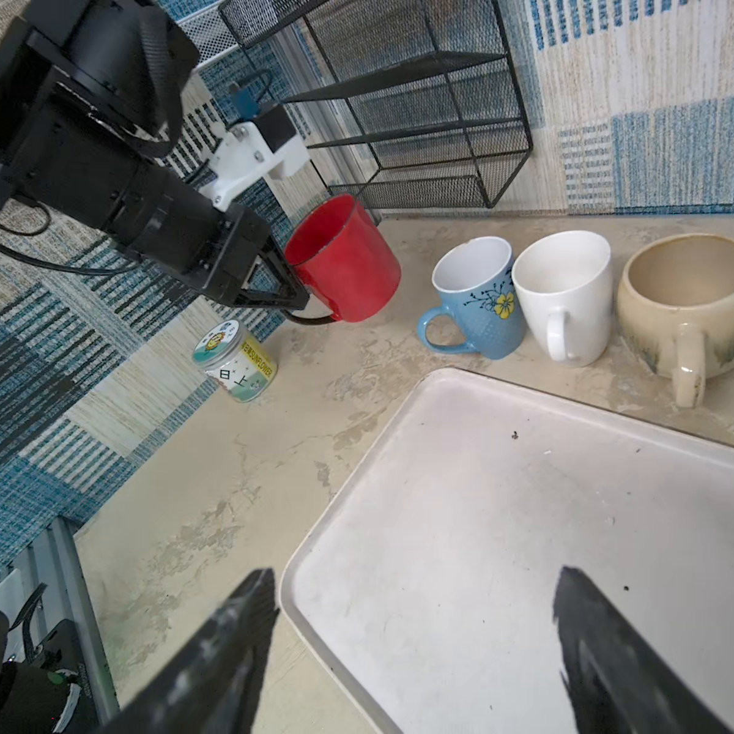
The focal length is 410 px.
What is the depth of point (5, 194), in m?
0.23
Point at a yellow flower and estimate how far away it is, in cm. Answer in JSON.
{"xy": [506, 304], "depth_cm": 40.2}
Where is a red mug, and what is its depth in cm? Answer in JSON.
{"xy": [343, 261], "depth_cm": 35.8}
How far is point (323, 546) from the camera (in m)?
0.39
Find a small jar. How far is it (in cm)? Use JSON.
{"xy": [233, 358], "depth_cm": 57.8}
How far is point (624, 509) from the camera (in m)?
0.30
